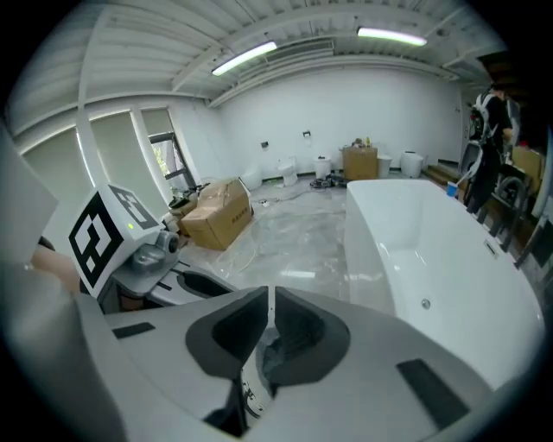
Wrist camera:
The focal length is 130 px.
<question>So how far away from us is the spot at pixel (x=283, y=127) in this picture? Give it in cm. Just the number.</question>
<answer>273</answer>
<question>Roughly how far is the spot at pixel (x=220, y=158) from the spot at pixel (x=283, y=127) in the actual scene? Give it in cm. Just the number.</question>
<answer>178</answer>
<question>The spot at pixel (x=273, y=282) vs the spot at pixel (x=220, y=158), which is nearer the lens?</question>
<answer>spot at pixel (x=273, y=282)</answer>
<question>Looking at this photo, what's the depth of the spot at pixel (x=377, y=144)? Give it in cm. Just the number.</question>
<answer>217</answer>
<question>Report the depth value at the spot at pixel (x=244, y=177). Give it in cm. Just the number.</question>
<answer>317</answer>
<question>Estimate depth: the spot at pixel (x=330, y=192). Give it in cm. Just the number.</question>
<answer>207</answer>
<question>Estimate the distance from the camera to the spot at pixel (x=301, y=286). Give it in cm. Just the number.</question>
<answer>89</answer>
